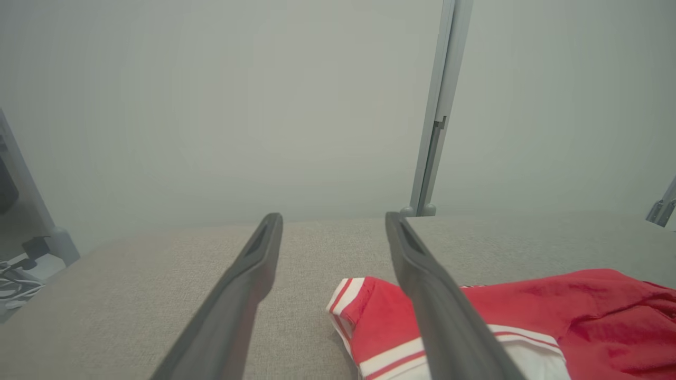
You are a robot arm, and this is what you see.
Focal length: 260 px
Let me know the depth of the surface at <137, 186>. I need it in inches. 25.3 in
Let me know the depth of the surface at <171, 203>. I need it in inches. 26.7 in
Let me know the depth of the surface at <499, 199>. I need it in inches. 32.8 in
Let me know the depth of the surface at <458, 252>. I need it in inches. 14.5 in
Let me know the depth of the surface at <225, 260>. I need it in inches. 13.9 in
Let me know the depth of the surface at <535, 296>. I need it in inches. 9.3 in
